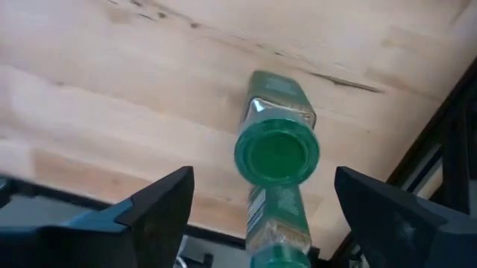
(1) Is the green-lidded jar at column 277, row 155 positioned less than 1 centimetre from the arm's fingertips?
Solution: No
